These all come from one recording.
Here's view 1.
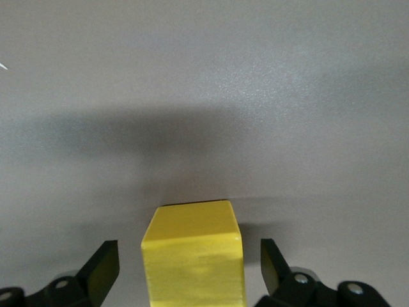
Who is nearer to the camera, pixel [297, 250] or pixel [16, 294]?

Pixel [16, 294]

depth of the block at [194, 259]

123 millimetres

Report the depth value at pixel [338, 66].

152 millimetres

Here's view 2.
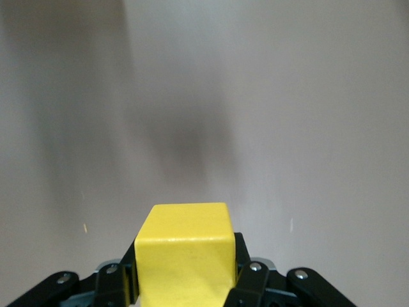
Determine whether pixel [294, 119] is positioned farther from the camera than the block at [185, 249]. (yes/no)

Yes

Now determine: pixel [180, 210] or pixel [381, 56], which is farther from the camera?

Pixel [381, 56]

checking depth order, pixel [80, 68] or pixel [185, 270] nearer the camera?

Pixel [185, 270]

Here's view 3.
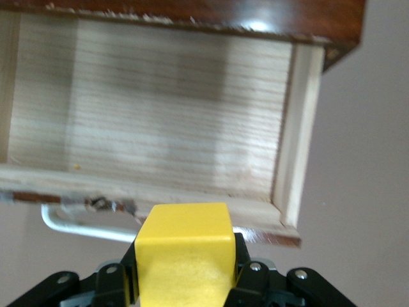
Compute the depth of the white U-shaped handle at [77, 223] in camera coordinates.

226 millimetres

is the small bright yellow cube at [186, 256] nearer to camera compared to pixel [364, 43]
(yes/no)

Yes

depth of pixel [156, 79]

276 millimetres

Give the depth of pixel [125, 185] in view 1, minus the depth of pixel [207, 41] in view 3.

-109 millimetres

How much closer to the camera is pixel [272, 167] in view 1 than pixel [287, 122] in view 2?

161 millimetres

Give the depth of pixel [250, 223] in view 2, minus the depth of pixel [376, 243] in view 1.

153 millimetres

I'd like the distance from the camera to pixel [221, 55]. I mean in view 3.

273 millimetres

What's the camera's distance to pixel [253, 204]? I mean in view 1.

167 millimetres

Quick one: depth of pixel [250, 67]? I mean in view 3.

272 millimetres

